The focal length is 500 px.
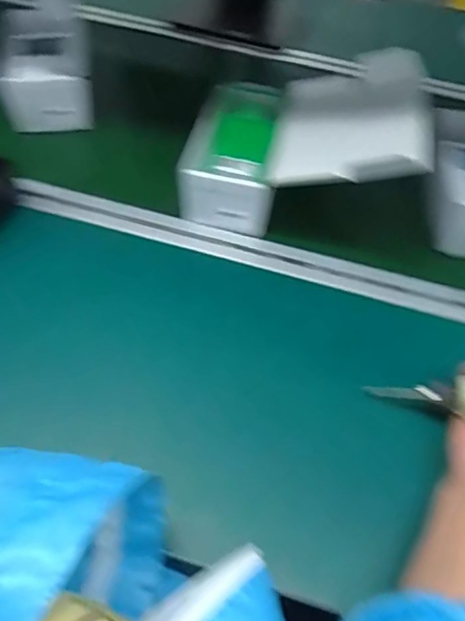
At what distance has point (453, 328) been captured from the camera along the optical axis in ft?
1.636

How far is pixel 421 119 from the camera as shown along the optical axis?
508mm

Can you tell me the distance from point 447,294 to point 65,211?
43.7 cm

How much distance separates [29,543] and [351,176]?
1.296 ft

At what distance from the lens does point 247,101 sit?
1.990 feet

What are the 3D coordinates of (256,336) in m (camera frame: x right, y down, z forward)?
(0.027, 0.028, 0.548)

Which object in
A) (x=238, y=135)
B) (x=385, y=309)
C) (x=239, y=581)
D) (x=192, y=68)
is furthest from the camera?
(x=192, y=68)

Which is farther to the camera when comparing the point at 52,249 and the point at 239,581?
the point at 52,249

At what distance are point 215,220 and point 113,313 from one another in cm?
15.3

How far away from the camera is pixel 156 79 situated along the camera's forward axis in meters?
0.789

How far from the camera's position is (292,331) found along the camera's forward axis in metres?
0.540

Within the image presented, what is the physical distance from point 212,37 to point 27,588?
77.9 cm

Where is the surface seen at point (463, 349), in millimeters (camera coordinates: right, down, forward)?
(226, 38, 489)

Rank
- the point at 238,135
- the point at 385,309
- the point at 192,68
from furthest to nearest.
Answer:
1. the point at 192,68
2. the point at 238,135
3. the point at 385,309

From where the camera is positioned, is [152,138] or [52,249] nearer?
[52,249]

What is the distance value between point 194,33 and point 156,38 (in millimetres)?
62

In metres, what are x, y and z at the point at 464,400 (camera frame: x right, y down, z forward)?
(0.198, 0.076, 0.428)

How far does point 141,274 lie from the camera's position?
0.556m

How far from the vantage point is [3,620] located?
0.229 m

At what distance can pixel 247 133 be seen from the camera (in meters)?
0.595

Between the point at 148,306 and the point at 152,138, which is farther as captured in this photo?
the point at 152,138

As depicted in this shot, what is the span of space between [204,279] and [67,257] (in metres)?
0.152

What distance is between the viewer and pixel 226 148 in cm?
58.0
